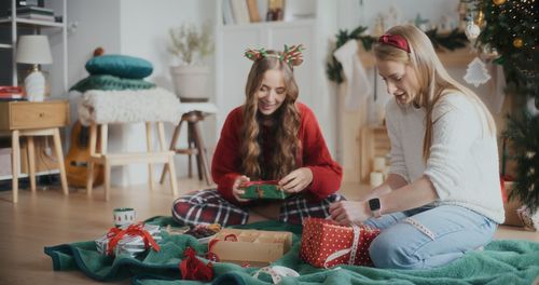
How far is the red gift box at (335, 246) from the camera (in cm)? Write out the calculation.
Opposite edges: (300, 248), (371, 262)
Real span ~ 22.4 cm
Span in pixels = sqrt((371 - 300)**2 + (262 - 248)**2) = 72 px
Focal length ~ 650 px
Distance = focal length * real span / span in pixels = 650 * 22.4 / 72 = 202.2 cm
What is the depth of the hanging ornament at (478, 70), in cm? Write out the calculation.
Opposite edges: (485, 64), (466, 83)
Real span ~ 15.3 cm
Span in pixels = sqrt((485 - 466)**2 + (83 - 64)**2) = 27 px
Distance = focal length * real span / span in pixels = 650 * 15.3 / 27 = 368.3 cm
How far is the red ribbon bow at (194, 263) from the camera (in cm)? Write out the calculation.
Opposite edges: (179, 265), (212, 265)
Real span ~ 9.9 cm
Span in pixels = 212 - 179 = 33 px
Distance = focal length * real span / span in pixels = 650 * 9.9 / 33 = 195.0 cm
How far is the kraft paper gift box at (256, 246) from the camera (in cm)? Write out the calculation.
Opposite edges: (209, 242), (290, 246)
Real span ~ 26.9 cm
Span in pixels = sqrt((290 - 209)**2 + (246 - 242)**2) = 81 px
Distance = focal length * real span / span in pixels = 650 * 26.9 / 81 = 215.9 cm
